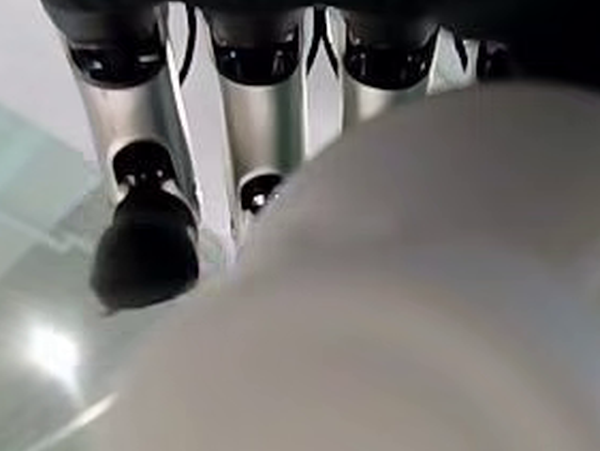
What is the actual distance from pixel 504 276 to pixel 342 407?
0.02 m

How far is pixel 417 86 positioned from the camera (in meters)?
0.12

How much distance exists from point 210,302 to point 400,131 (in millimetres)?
31

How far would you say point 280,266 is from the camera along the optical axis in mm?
63

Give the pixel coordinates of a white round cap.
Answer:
(460, 445)

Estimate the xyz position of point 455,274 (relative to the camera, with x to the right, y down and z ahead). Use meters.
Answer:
(0.013, 0.004, 0.053)

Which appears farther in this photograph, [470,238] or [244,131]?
[244,131]

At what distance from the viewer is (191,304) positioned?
0.07 metres

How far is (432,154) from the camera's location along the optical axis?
70 millimetres

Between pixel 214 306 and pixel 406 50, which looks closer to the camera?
pixel 214 306

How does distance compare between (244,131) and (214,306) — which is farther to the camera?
(244,131)

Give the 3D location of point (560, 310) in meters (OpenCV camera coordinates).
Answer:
(0.022, 0.007, 0.054)

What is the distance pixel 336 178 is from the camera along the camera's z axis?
7.9 cm

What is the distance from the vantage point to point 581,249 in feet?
0.19

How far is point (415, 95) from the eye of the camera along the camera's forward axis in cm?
12.4

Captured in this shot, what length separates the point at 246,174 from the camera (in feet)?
0.48

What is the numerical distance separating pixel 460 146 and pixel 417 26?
43mm

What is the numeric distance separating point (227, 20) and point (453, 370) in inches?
2.87
